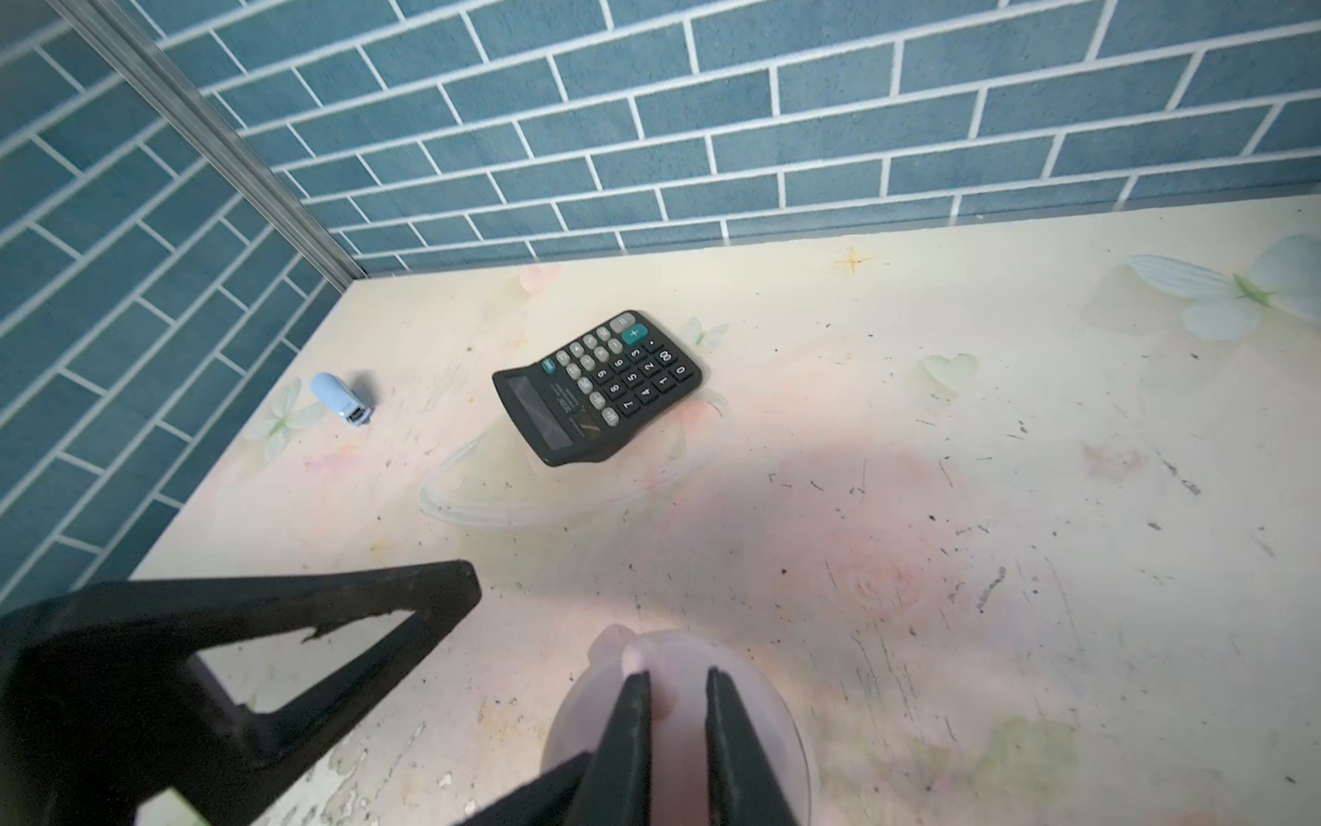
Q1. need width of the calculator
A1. ~5.8 in.

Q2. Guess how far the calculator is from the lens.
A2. ~15.1 in.

